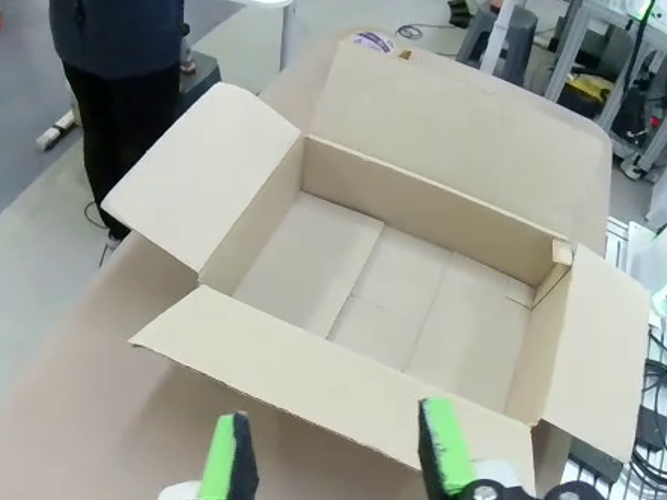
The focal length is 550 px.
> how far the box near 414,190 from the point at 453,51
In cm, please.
250.3 centimeters
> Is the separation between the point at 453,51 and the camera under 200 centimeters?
no
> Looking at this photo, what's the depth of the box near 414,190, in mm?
659 millimeters
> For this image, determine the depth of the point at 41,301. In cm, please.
152.5 centimeters
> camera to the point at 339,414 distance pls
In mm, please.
392 millimeters
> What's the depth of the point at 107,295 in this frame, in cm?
60.1 centimeters
